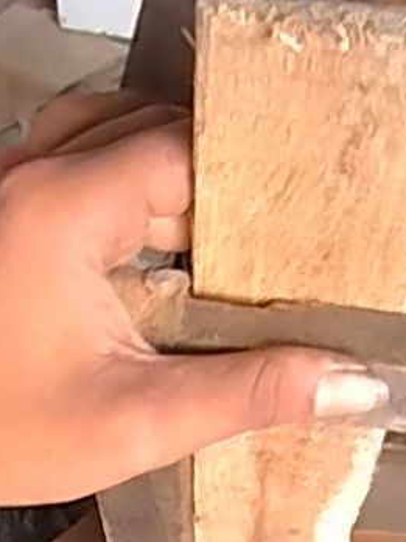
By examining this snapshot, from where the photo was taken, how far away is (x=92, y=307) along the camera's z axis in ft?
0.726

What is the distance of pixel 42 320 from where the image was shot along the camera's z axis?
0.219 meters

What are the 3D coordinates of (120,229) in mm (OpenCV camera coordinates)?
(-19, -9, 221)

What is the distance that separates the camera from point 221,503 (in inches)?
13.52

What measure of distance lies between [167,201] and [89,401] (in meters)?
0.051

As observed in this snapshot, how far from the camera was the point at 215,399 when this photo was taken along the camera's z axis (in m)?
0.224

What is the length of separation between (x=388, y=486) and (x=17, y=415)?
0.986ft

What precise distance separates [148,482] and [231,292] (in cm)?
9.0

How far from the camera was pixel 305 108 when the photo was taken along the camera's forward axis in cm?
20.4

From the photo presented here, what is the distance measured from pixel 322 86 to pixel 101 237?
0.059 meters

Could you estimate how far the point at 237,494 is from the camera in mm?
338

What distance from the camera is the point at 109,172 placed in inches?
8.72

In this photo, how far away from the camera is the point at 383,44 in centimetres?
19.0

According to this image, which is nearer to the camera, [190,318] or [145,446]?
[145,446]

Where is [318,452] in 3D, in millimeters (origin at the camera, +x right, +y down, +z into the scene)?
(39, 61, 307)

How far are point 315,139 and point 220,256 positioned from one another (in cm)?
4.5

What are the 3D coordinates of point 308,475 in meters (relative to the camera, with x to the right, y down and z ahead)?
(0.037, 0.071, 0.319)

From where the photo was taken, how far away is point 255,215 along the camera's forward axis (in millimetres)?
229

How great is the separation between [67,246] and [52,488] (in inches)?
2.40
